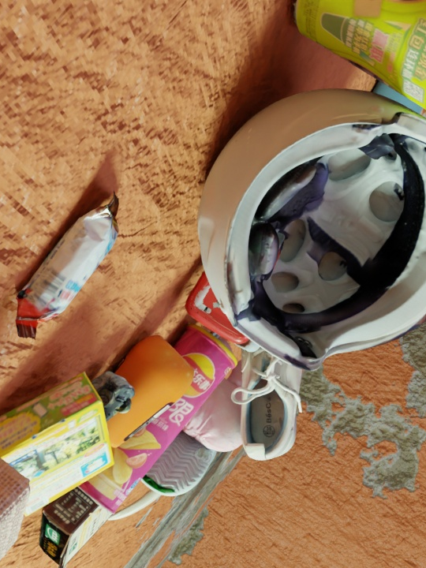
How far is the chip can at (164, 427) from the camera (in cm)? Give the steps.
Edge pixels: (219, 337), (95, 501)
Physical size parallel to the image plane ≈ 22.3 cm
Size in the image = √((219 - 95)² + (501 - 337)²) = 206 px
Focal length ≈ 720 px
Distance from the camera = focal length · physical size / size in the image = 720 · 22.3 / 206 = 77.9 cm
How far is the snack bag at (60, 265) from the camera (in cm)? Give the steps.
Edge pixels: (118, 202), (17, 332)
Physical size parallel to the image plane ≈ 10.1 cm
Size in the image = √((118 - 17)² + (332 - 202)²) = 165 px
Distance from the camera = focal length · physical size / size in the image = 720 · 10.1 / 165 = 44.1 cm
